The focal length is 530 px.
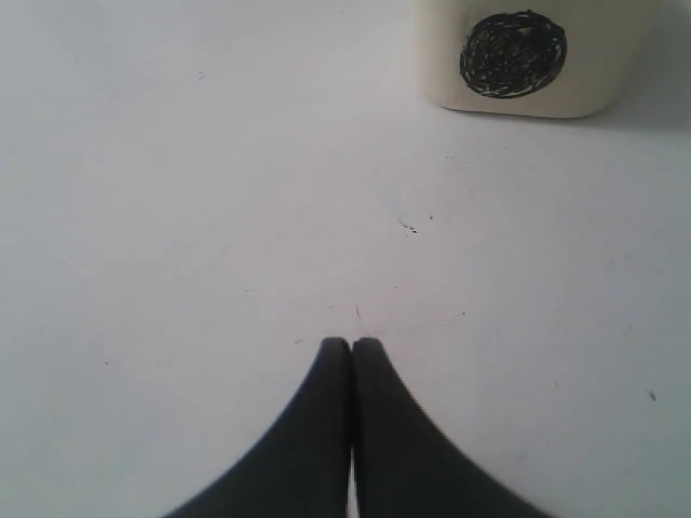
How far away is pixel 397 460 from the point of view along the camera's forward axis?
72 mm

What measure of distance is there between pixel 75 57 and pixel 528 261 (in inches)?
17.87

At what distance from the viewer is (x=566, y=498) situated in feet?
0.691

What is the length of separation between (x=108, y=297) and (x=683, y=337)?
0.974 feet

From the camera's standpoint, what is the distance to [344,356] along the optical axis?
0.344ft

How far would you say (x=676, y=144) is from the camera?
0.366 metres

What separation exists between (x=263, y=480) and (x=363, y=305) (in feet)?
0.710

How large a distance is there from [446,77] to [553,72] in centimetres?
7.1

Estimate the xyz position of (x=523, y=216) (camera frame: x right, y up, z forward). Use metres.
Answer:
(0.109, 0.011, 0.325)

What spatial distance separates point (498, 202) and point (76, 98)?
0.357m

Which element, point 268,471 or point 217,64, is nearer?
point 268,471

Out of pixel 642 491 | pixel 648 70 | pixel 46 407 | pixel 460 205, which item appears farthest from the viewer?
pixel 648 70

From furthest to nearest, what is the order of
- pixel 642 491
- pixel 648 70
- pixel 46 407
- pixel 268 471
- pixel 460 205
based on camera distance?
pixel 648 70 → pixel 460 205 → pixel 46 407 → pixel 642 491 → pixel 268 471

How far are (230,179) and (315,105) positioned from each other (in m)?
0.106

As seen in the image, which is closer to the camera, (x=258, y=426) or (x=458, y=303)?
(x=258, y=426)

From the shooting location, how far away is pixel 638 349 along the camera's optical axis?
0.256 m

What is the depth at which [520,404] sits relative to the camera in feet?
0.784

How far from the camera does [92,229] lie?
0.335m

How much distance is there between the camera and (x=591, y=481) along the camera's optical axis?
0.214 metres

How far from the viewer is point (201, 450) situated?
0.233 meters

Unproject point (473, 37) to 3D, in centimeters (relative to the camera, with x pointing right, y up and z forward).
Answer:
(8.5, 13.0, 35.1)

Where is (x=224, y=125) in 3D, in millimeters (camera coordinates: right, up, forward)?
(-93, 85, 414)
